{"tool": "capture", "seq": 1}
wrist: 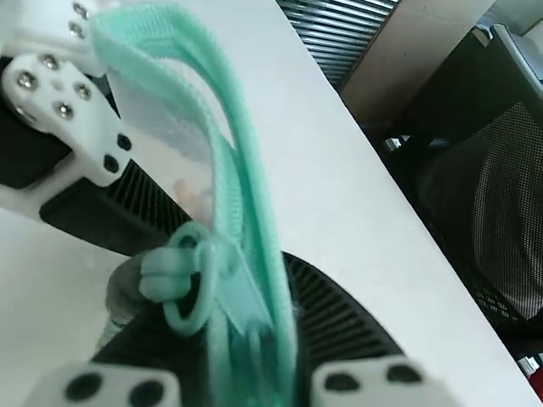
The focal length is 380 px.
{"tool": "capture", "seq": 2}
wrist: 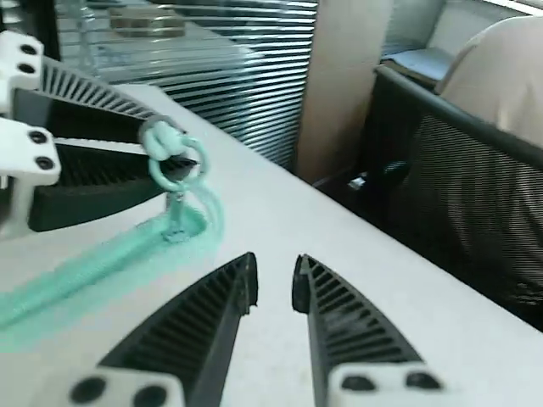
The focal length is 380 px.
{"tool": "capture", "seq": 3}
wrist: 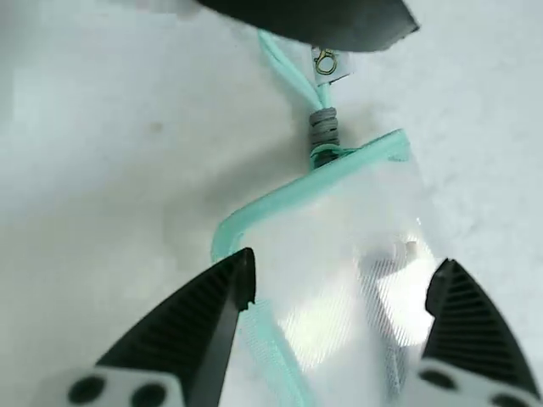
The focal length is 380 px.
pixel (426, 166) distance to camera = 271 millimetres
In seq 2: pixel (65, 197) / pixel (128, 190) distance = 24 millimetres
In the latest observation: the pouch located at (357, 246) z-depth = 224 millimetres
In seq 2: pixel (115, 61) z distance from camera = 742 millimetres
